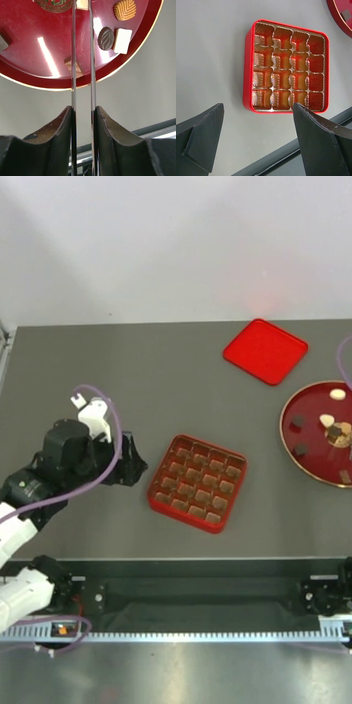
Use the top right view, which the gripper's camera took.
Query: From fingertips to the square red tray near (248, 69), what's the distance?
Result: 14.6 centimeters
